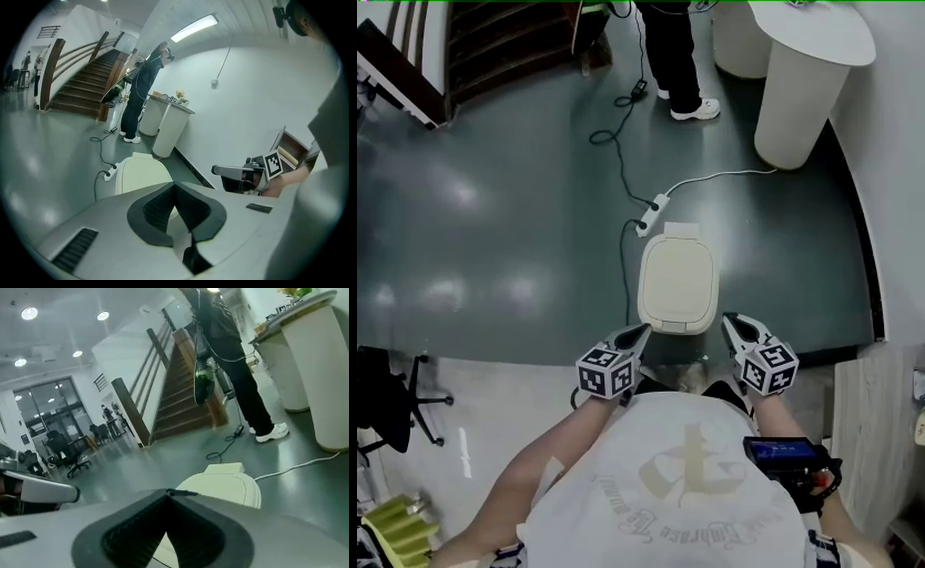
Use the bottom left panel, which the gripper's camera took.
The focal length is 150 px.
Operator: What is the direct line distance between the point at 134,409 and the bin at 229,484?
Robot: About 2.4 m
Operator: Now find how far the point at 178,476 is from the point at 168,460.
Robot: About 0.5 m
Operator: Which sits further from the lens, the point at 180,385 or the point at 134,409?
Robot: The point at 180,385
Operator: Estimate how far from the lens the bin at 229,484 is.
Robot: About 0.3 m
Operator: Farther one, the point at 178,476 or the point at 111,363?
Robot: The point at 111,363
Operator: Relative to the point at 233,461, how far back does the point at 168,460 sit?
Robot: About 0.7 m
Operator: What's the depth to the point at 279,300?
Robot: About 1.2 m
